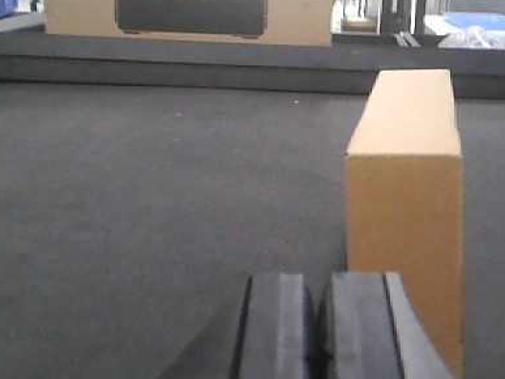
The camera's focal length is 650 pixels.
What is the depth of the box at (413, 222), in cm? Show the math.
Actual size ~ 5.3 cm
Edge pixels: (348, 223), (463, 222)
Apparent size = sqrt((463 - 348)**2 + (223 - 222)**2) = 115 px
Distance = focal length * actual size / apparent size = 650 * 5.3 / 115 = 30.0 cm
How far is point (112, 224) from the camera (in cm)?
57.2
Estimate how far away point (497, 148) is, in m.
0.827
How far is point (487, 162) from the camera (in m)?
0.773
